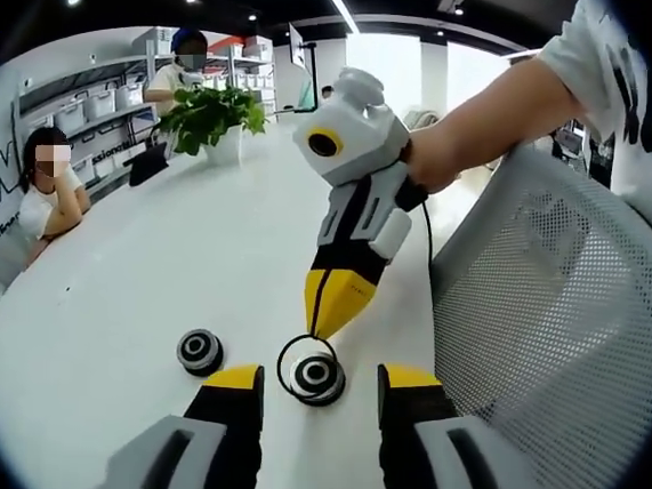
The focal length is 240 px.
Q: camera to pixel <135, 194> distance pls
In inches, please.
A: 24.9 inches
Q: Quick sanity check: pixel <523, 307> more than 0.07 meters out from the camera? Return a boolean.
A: True
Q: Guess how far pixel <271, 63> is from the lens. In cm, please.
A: 344.2 centimeters
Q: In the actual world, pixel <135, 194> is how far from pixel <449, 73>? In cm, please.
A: 561.9 centimeters
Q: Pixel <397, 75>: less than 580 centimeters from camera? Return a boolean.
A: True
